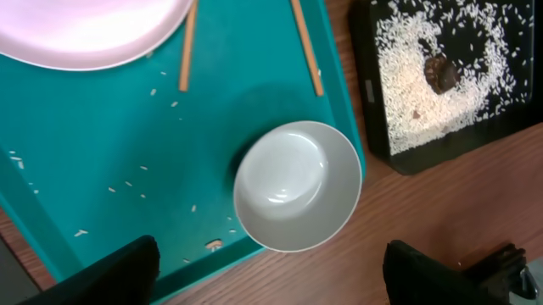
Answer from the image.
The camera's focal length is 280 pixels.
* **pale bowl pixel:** (296, 186)
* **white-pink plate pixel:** (85, 30)
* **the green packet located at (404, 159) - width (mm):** No green packet in view
